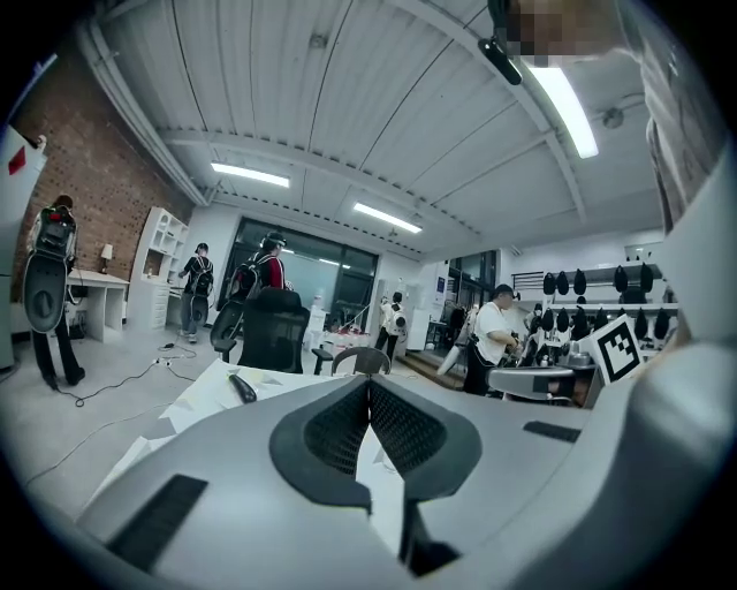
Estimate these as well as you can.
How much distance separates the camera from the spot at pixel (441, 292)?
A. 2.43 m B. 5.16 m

B.

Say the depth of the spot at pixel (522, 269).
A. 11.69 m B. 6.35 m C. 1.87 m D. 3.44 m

B.

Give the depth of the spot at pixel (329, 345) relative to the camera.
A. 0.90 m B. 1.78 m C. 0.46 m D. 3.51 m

D.

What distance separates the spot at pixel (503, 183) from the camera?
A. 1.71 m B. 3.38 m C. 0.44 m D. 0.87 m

A.

